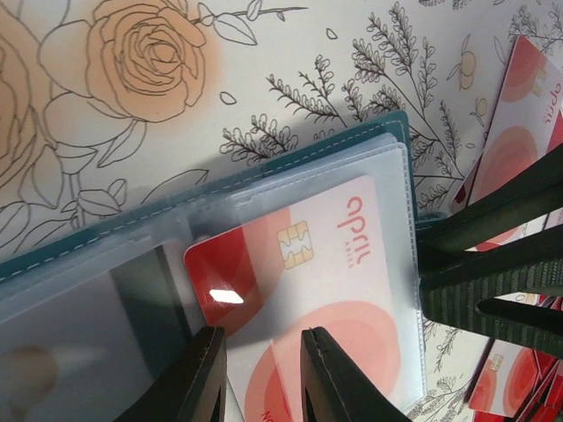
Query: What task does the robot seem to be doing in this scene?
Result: handling a card in a card holder
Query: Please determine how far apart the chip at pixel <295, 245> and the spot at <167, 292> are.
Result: Around 0.03 m
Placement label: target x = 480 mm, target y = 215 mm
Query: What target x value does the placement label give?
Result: 480 mm
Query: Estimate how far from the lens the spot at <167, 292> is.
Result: Around 0.09 m
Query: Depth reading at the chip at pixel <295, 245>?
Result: Around 0.10 m
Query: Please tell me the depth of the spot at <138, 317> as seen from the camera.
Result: Around 0.09 m
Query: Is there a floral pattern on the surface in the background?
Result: Yes, the surface is decorated with flowers and leaves.
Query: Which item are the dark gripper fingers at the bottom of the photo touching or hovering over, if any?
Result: a red, white and pink card
